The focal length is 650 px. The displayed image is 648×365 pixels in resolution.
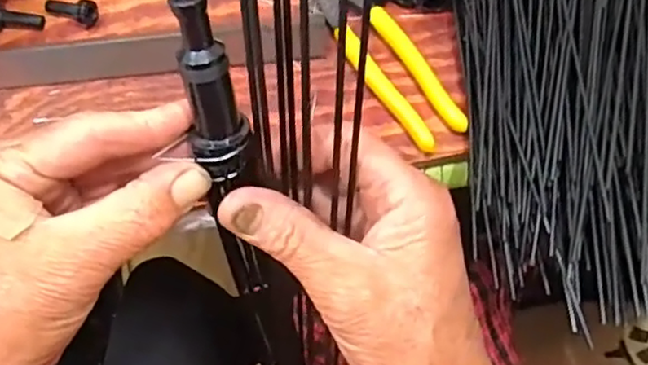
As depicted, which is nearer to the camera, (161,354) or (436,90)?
(436,90)

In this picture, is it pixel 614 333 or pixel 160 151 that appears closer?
pixel 160 151

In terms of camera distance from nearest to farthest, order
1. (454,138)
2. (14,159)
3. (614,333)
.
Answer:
1. (14,159)
2. (454,138)
3. (614,333)

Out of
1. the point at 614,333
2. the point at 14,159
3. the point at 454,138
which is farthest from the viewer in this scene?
the point at 614,333

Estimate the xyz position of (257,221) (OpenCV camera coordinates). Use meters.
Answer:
(-0.026, 0.015, 0.254)

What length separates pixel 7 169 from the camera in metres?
0.226

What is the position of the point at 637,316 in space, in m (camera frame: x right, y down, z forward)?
(0.254, 0.107, 0.549)

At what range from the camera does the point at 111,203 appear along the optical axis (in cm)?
23.3

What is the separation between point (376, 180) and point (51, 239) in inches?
4.77

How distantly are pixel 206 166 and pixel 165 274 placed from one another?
36.3cm

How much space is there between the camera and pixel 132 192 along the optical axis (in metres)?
0.236

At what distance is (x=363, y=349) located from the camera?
0.246 meters

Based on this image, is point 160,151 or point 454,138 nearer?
point 160,151

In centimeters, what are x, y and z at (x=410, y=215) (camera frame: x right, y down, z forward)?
(3.3, 1.2, 25.1)

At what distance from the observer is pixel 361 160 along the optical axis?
258 mm

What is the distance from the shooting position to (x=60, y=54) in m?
0.436

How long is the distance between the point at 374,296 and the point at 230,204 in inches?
2.51

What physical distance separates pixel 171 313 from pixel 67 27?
26.9cm

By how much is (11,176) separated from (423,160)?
10.23 inches

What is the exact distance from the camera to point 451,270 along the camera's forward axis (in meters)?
0.250

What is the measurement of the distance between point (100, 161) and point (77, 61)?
22.7cm

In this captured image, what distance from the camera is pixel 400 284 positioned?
245 mm

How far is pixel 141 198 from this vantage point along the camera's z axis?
234 mm
